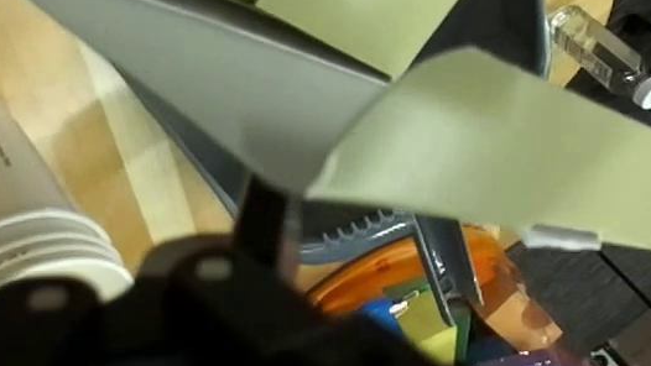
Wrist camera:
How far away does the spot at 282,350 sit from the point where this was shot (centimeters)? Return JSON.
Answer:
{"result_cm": 9.5}
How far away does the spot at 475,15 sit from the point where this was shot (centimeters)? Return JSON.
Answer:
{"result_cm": 54.7}
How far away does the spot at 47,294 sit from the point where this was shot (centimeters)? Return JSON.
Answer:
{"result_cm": 10.8}
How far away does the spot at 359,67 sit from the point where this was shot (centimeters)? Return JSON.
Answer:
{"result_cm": 28.3}
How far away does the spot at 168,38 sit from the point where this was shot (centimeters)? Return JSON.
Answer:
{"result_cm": 23.4}
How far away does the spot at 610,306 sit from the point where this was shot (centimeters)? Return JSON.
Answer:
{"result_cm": 407.2}
